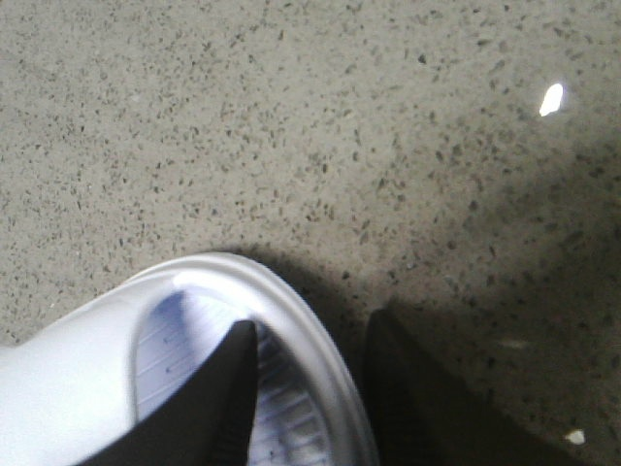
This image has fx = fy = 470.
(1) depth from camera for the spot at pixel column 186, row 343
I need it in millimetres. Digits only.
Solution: 135
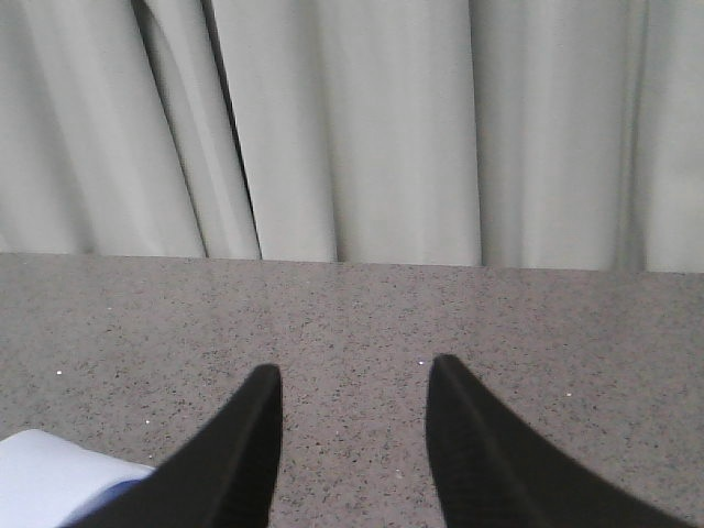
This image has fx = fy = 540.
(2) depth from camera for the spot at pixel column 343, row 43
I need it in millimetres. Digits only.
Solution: 555
